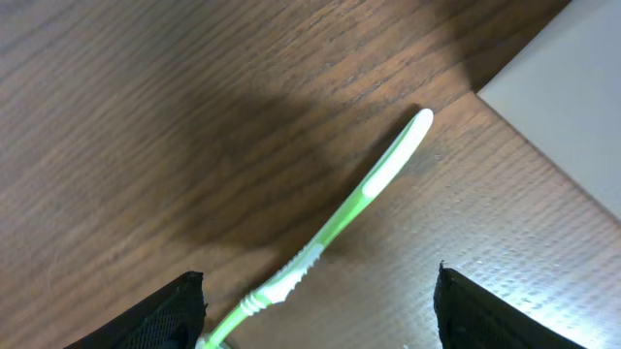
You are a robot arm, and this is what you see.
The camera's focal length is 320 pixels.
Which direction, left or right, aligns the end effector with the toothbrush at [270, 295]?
left
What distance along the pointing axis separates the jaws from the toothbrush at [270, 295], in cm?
4.3 cm
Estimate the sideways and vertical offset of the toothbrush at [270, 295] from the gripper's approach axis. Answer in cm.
left 2.0 cm, down 4.9 cm
